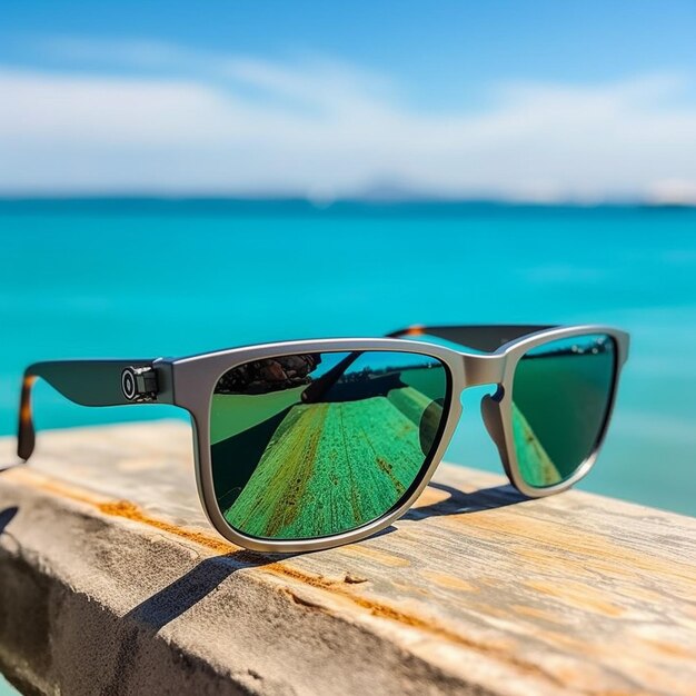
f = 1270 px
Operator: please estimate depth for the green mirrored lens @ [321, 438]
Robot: 27.3 cm
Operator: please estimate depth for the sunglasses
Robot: 28.1 cm
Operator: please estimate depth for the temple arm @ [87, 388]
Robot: 28.5 cm
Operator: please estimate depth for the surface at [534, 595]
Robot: 23.9 cm
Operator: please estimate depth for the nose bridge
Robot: 31.0 cm
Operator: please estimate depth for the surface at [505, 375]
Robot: 31.8 cm
